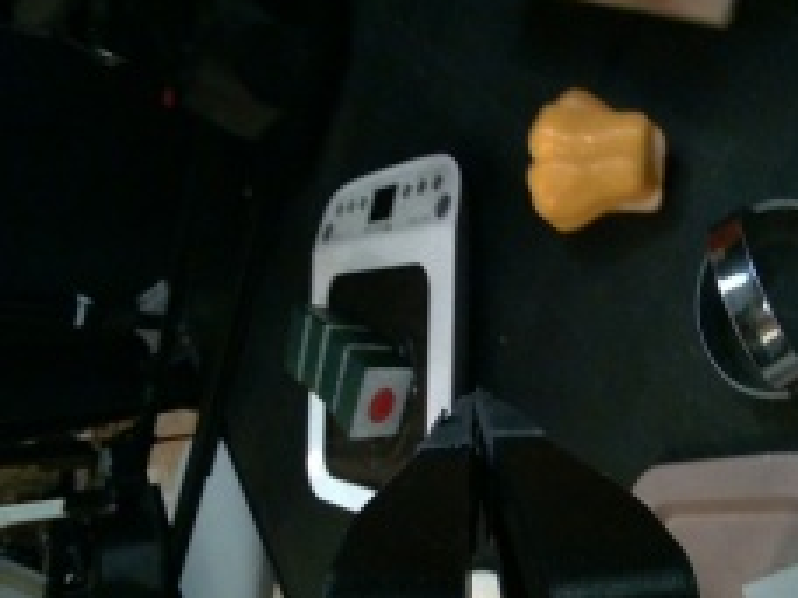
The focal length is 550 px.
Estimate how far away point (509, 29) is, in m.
0.35
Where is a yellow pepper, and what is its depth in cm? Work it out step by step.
Location: (593, 159)
Endpoints: (533, 160), (663, 160)
Size in pixels = 663 - 533 = 130 px
True size: about 6.1 cm
Depth = focal length * true size / size in pixels = 550 * 6.1 / 130 = 25.8 cm
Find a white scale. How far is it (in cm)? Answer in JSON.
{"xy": [379, 236], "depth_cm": 39.1}
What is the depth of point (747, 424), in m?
0.24
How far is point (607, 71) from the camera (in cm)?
29.9
